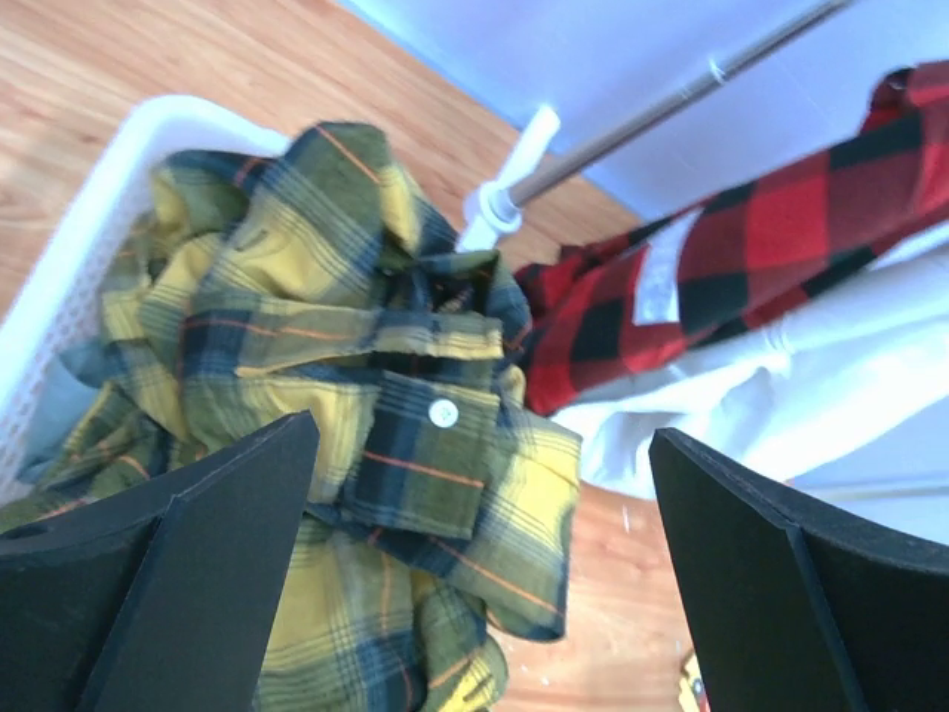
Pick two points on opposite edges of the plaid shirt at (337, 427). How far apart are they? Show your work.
Physical size ≈ 25.7 cm
Opposite edges: (103, 320), (568, 534)
Apparent size = √((568 − 103)² + (534 − 320)²) = 512 px
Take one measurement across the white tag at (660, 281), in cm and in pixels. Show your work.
Physical size ≈ 6.0 cm
Opposite edges: (652, 324), (674, 221)
Apparent size = √((674 − 652)² + (324 − 221)²) = 105 px
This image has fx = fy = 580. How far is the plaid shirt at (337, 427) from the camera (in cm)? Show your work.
Distance from the camera = focal length × physical size ÷ apparent size = 580 × 25.7 ÷ 512 = 29.1 cm
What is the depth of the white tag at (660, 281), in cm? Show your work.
Distance from the camera = focal length × physical size ÷ apparent size = 580 × 6.0 ÷ 105 = 33.1 cm
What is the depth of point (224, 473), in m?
0.100
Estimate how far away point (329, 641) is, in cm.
25.3
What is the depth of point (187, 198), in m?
0.298
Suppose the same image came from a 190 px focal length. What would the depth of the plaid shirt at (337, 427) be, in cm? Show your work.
Distance from the camera = focal length × physical size ÷ apparent size = 190 × 25.7 ÷ 512 = 9.5 cm
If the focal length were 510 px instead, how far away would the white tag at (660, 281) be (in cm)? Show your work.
Distance from the camera = focal length × physical size ÷ apparent size = 510 × 6.0 ÷ 105 = 29.1 cm
